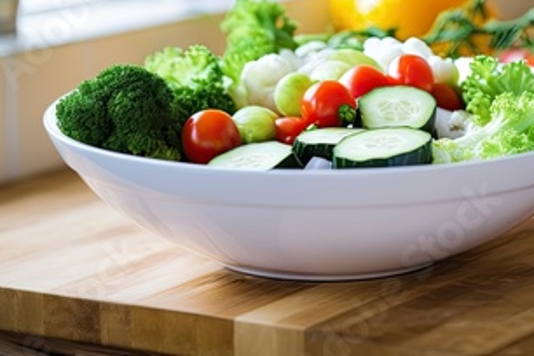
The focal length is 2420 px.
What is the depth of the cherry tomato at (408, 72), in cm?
130.6
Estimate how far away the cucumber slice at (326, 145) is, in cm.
122.5
